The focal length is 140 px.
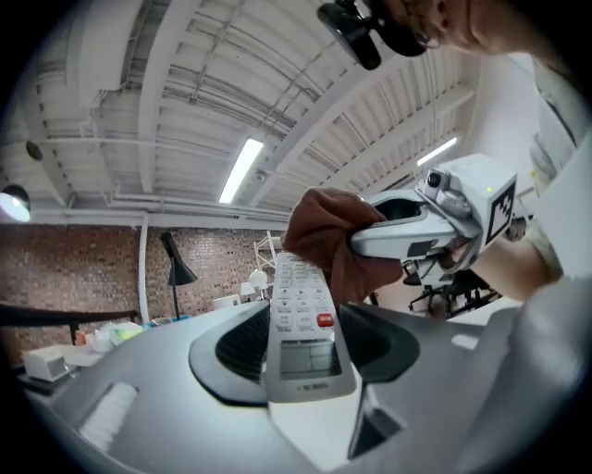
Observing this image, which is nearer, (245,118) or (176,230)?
(245,118)

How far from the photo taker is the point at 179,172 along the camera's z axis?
1769 mm

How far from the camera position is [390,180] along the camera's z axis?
3684 mm

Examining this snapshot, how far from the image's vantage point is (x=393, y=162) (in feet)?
10.58

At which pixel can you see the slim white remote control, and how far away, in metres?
(302, 326), 0.080 metres

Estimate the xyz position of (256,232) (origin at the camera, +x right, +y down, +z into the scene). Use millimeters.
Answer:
(-1010, -33, 3206)

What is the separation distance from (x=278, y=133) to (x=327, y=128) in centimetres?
80.4

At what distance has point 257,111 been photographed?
1.42 meters

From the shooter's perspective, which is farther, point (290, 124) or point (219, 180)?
point (219, 180)

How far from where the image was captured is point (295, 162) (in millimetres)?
2500

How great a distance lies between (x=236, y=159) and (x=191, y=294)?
2.12 metres

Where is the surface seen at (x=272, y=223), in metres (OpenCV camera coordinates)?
(-0.717, -0.280, 3.624)

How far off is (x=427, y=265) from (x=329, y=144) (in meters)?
2.77

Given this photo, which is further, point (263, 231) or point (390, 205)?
point (263, 231)

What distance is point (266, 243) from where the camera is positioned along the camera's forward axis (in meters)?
2.83

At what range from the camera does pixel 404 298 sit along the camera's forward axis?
1.82m

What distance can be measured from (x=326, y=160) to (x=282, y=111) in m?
1.38

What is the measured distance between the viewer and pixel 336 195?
120 mm
